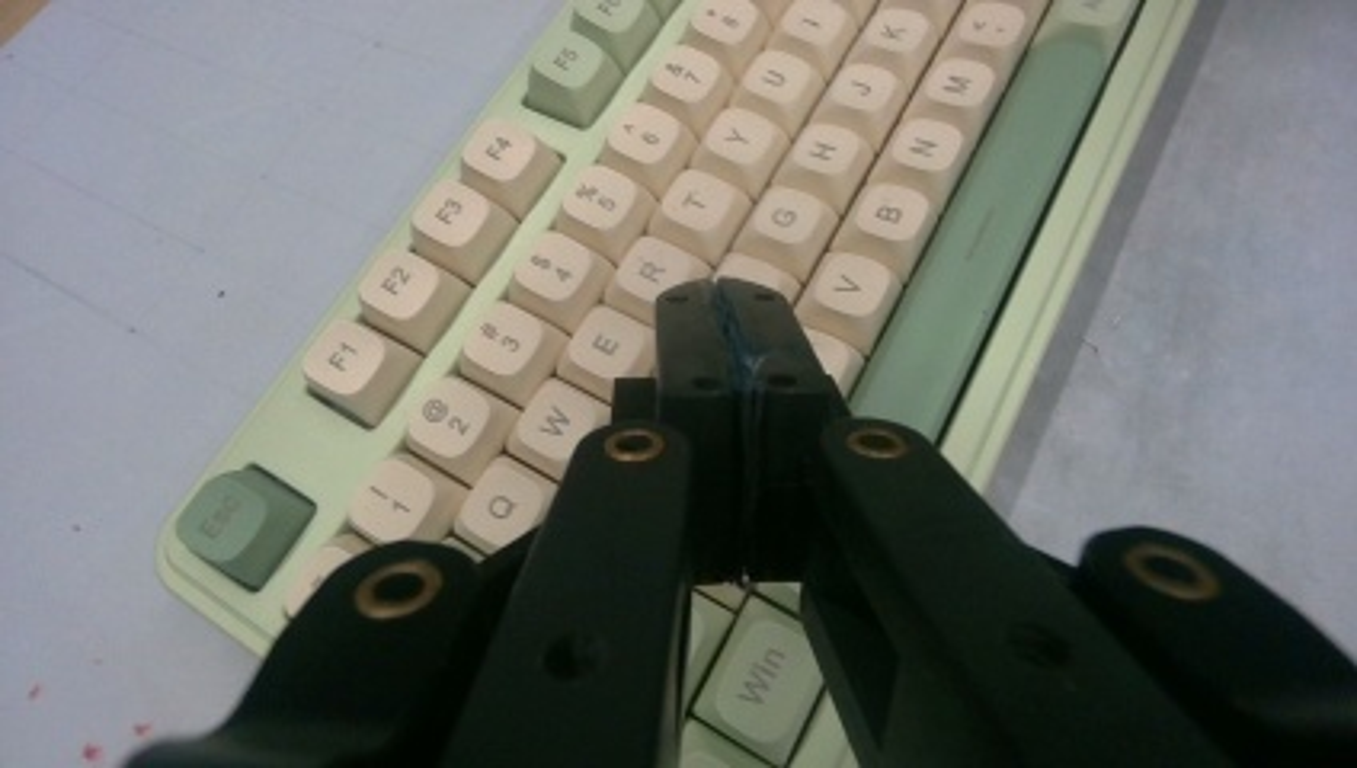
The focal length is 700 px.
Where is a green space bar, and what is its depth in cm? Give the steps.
Location: (929, 344)
Opposite edges: (946, 212), (1024, 249)
Size in the image = sqrt((1024 - 946)**2 + (249 - 212)**2) = 86 px
True size ~ 1.7 cm
Distance = focal length * true size / size in the image = 700 * 1.7 / 86 = 13.8 cm
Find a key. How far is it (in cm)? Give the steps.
Location: (360, 366)
Opposite edges: (316, 344), (395, 393)
Size in the image = sqrt((395 - 316)**2 + (393 - 344)**2) = 93 px
True size ~ 1.8 cm
Distance = focal length * true size / size in the image = 700 * 1.8 / 93 = 13.5 cm
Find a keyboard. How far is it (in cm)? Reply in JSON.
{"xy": [856, 152], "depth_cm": 15.0}
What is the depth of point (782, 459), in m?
0.085
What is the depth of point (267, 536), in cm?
13.2
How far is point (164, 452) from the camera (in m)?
0.185
